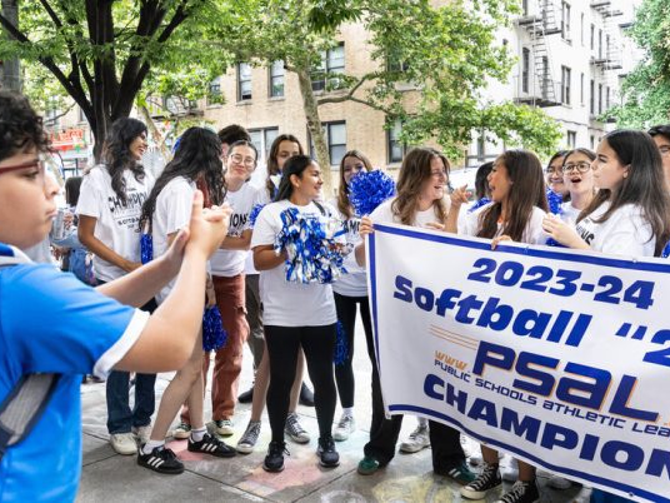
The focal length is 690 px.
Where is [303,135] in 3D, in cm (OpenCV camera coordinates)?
(-125, -463, 2783)

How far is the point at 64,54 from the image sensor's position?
7672 mm

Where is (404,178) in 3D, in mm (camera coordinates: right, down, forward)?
(447, -469, 4417)

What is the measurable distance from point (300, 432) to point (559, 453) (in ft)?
7.26

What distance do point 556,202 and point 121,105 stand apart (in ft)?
18.2

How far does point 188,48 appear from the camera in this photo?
7878 mm

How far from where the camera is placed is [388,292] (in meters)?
3.88

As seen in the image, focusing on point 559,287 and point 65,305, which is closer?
point 65,305

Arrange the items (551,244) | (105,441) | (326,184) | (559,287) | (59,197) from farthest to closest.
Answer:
1. (326,184)
2. (105,441)
3. (551,244)
4. (559,287)
5. (59,197)

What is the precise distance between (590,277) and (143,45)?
6.10 meters

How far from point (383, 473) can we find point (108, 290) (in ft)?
9.11

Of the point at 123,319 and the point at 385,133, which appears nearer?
the point at 123,319

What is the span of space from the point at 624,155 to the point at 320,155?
19.2m

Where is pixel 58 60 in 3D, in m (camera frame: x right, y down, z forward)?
(-3.18, -2.20, 8.21)

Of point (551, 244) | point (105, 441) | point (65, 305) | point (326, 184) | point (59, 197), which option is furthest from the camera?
point (326, 184)

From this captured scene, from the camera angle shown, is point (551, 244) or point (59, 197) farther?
point (551, 244)

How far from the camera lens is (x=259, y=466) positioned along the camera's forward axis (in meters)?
4.44

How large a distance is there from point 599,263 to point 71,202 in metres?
6.02

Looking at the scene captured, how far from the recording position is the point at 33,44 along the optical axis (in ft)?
23.4

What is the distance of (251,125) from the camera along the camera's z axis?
29.5 meters

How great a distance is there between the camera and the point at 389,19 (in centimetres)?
1565

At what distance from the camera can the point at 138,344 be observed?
1473mm

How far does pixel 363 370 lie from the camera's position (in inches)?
261
